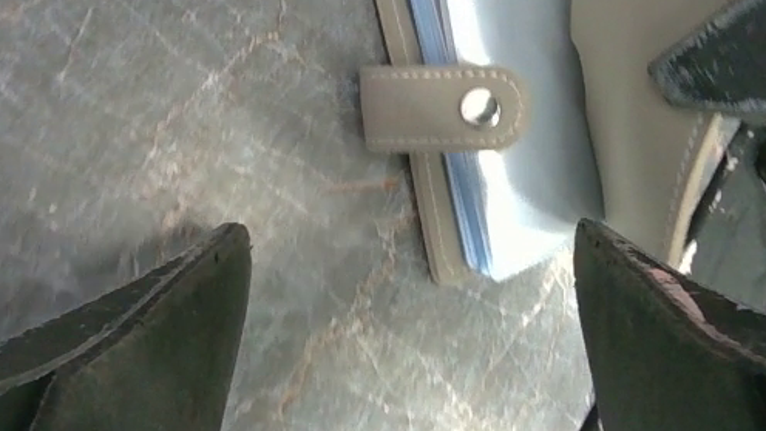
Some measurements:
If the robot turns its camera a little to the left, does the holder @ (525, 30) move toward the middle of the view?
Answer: No
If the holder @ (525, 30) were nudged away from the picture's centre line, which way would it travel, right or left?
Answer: Right
